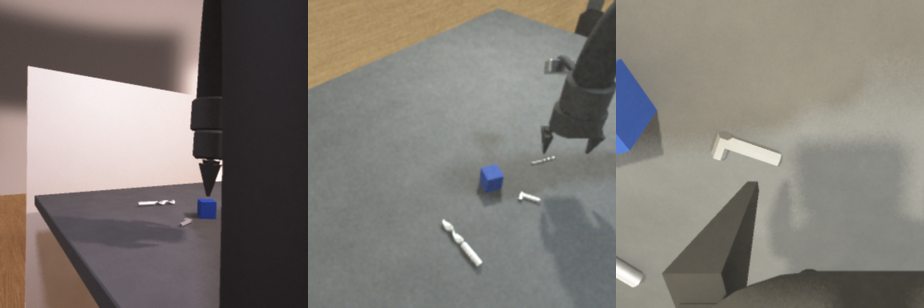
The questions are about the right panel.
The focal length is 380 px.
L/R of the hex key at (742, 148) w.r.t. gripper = left
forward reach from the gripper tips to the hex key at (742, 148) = 7 centimeters
